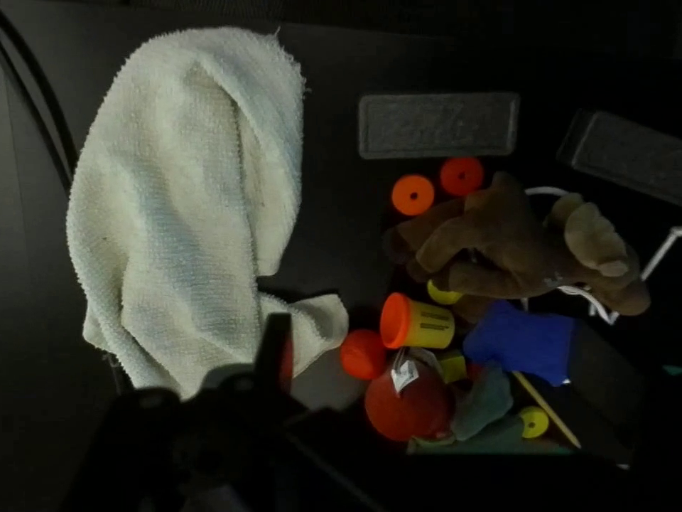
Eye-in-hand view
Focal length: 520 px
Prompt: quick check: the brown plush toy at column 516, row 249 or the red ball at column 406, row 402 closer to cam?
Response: The brown plush toy

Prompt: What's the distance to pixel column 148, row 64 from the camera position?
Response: 381 mm

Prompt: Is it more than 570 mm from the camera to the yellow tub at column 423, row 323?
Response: Nope

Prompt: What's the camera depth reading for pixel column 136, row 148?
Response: 400 mm

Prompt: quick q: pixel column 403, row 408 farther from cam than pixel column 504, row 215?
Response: Yep

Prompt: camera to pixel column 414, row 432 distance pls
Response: 468 mm

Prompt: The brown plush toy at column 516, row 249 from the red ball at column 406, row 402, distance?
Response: 169 mm

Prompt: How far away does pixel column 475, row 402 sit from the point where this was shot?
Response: 475 mm

